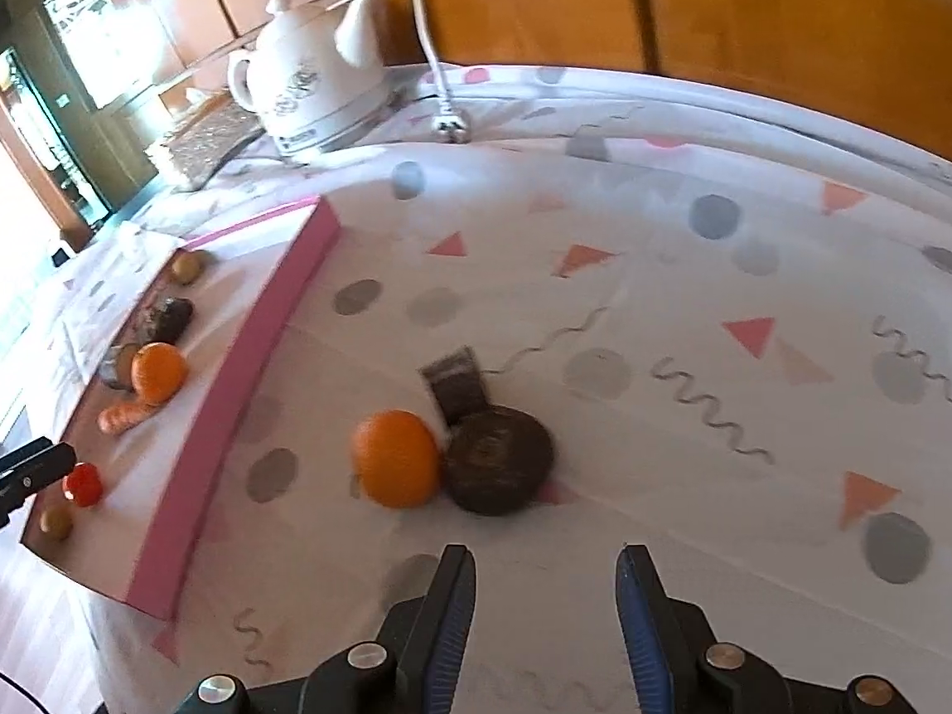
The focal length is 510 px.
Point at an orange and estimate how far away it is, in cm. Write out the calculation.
Location: (396, 458)
Edges: (396, 410), (396, 509)
Size in the image = 509 − 410 = 99 px
Physical size ≈ 3.9 cm
Depth = focal length × physical size ÷ size in the image = 510 × 3.9 ÷ 99 = 20.1 cm
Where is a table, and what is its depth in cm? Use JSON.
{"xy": [722, 358], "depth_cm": 22.5}
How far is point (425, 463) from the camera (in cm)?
19.1
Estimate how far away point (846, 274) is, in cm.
23.2
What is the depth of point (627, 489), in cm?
19.8
